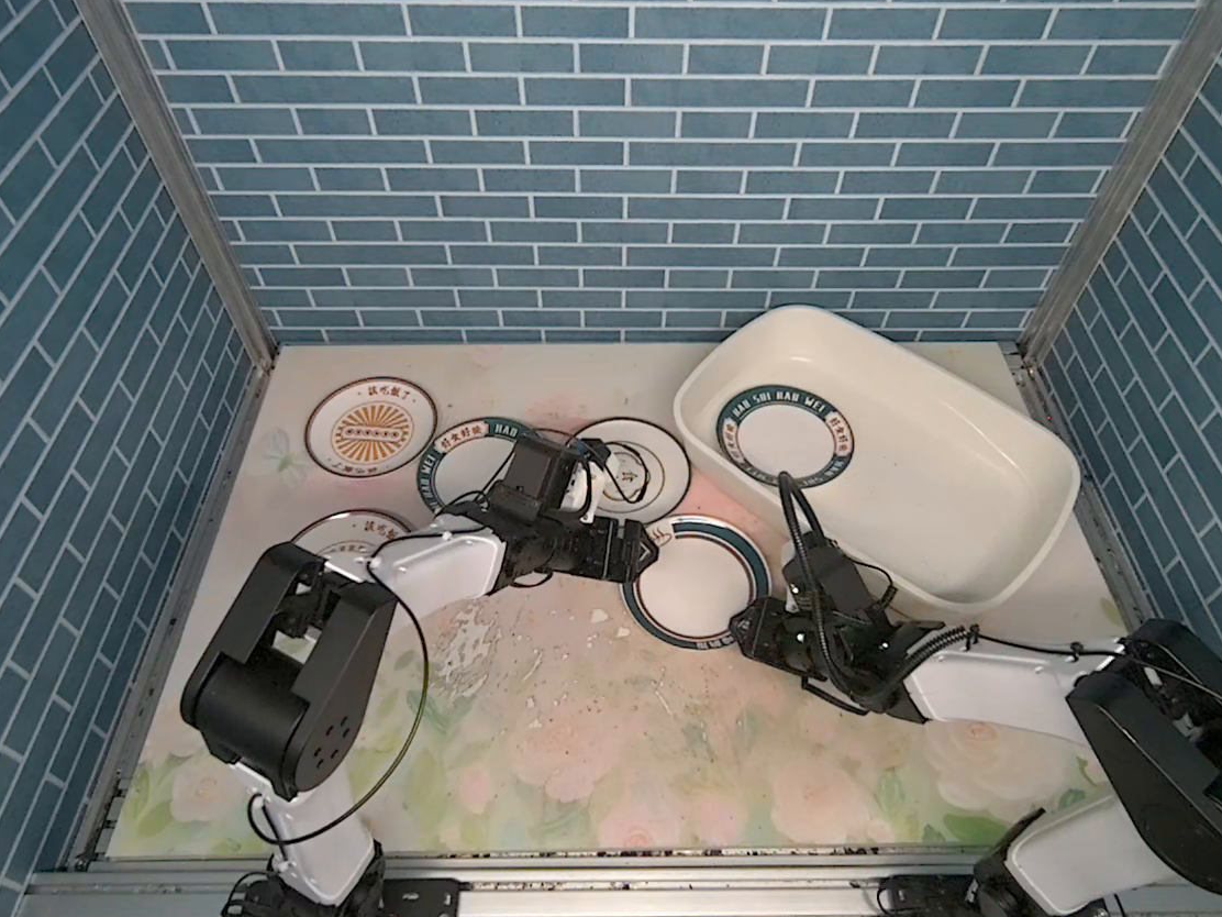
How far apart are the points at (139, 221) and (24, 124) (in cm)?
19.4
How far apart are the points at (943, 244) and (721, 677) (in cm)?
67.7
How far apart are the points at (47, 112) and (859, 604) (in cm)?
92.1
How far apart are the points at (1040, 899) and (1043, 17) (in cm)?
87.3
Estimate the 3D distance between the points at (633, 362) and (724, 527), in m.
0.32
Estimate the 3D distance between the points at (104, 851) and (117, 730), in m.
0.14
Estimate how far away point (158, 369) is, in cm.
99.2
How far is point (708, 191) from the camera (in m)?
1.06
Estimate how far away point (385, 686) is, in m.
0.90
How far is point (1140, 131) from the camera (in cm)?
99.4
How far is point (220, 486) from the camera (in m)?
1.13
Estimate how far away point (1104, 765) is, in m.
0.48
